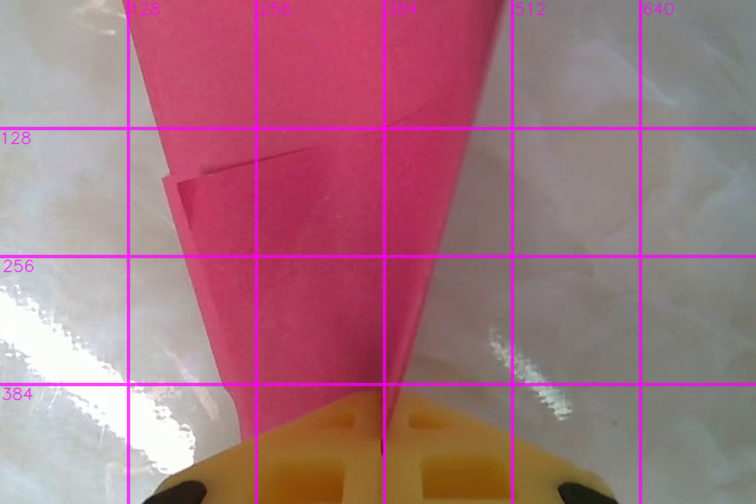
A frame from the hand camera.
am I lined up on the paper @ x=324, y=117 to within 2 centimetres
No.
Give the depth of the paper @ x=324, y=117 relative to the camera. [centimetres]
Approx. 10.2 centimetres.
